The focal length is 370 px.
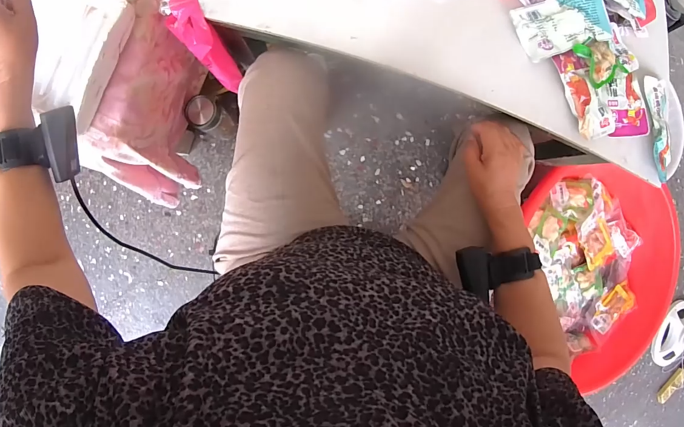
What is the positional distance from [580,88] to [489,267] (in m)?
0.27

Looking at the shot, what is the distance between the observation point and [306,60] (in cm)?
45.2

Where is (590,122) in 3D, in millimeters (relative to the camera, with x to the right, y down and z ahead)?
(336, -114, 407)

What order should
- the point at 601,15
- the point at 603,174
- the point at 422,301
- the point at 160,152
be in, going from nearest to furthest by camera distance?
the point at 422,301 < the point at 601,15 < the point at 160,152 < the point at 603,174

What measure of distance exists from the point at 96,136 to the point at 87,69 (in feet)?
0.34

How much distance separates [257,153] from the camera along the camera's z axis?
43.5cm

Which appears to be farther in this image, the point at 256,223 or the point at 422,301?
the point at 256,223

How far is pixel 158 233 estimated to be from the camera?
2.889ft

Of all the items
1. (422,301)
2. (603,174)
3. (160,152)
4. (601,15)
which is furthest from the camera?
(603,174)

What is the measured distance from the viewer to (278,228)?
459mm

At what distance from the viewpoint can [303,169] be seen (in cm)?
46.2

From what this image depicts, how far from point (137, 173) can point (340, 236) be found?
40.9cm

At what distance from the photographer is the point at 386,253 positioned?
0.37 meters

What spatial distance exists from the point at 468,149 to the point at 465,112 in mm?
497

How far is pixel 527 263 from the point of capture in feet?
1.26

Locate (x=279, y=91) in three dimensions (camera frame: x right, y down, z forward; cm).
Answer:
(-7.4, -14.5, 42.1)

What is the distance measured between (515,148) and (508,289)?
0.556ft

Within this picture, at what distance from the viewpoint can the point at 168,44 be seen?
0.52 m

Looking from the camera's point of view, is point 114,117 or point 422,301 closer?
point 422,301

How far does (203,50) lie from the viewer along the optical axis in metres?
0.43

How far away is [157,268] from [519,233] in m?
0.85

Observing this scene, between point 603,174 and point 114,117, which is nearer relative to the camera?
point 114,117

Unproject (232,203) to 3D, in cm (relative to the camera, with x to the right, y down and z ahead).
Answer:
(-14.3, -1.1, 47.0)
